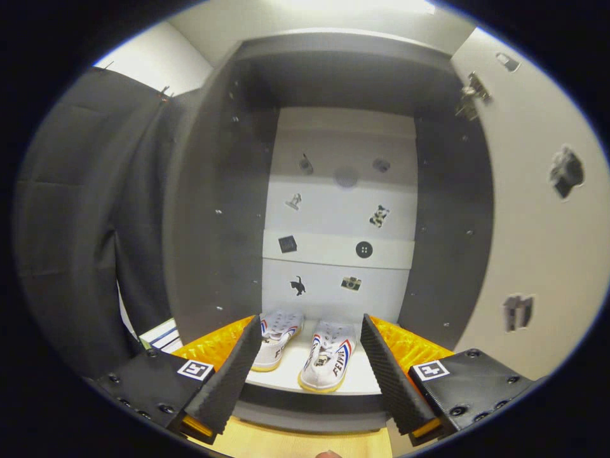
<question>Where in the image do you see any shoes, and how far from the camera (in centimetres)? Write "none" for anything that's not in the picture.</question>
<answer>(326, 357), 26.1 centimeters</answer>
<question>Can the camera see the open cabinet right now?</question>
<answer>yep</answer>
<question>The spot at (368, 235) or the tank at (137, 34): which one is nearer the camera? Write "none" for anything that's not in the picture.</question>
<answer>none</answer>
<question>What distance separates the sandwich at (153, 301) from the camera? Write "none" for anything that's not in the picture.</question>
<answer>none</answer>
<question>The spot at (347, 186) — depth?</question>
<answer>43.9 centimeters, roughly.</answer>
